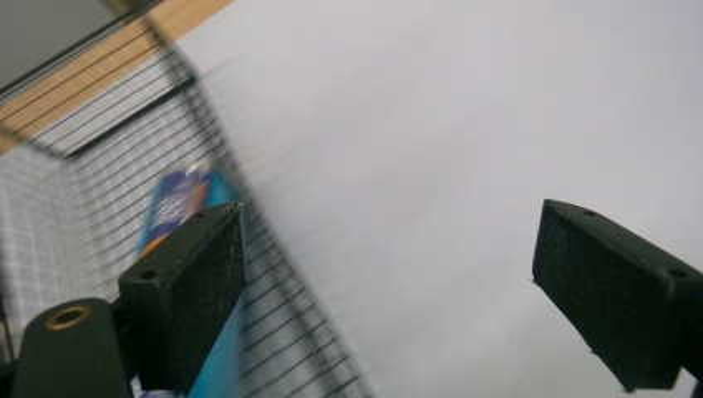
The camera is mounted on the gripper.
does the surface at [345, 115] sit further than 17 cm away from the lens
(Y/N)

Y.

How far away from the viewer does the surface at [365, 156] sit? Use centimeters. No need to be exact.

Maybe 27 cm.

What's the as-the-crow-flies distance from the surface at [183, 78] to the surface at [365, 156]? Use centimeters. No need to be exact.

Somewhere around 20 cm.

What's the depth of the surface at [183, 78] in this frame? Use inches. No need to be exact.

It's 13 in away.

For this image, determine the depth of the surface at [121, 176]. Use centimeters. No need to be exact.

Somewhere near 31 cm.

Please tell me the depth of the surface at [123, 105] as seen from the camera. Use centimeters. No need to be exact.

About 34 cm from the camera.

